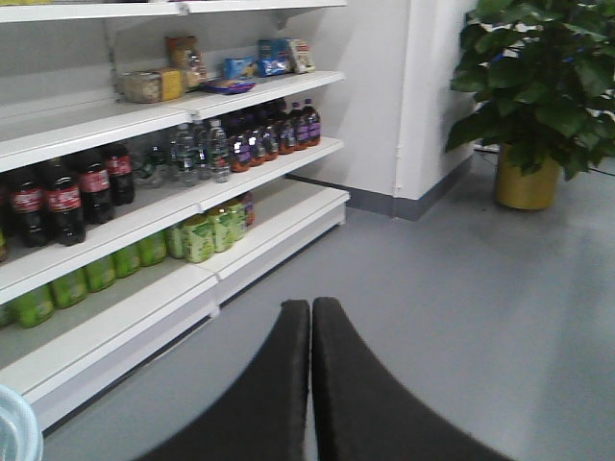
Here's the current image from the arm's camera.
What's the distance to pixel (429, 52) from the camera position in metres? Just the number. 2.00
Of pixel (36, 72) and pixel (484, 58), which one is farther from the camera? pixel (484, 58)
Is pixel (202, 92) further away from the camera than pixel (101, 127)? Yes or no? Yes.
What distance separates pixel (449, 45) from pixel (202, 92) in metres? Just the number. 1.13
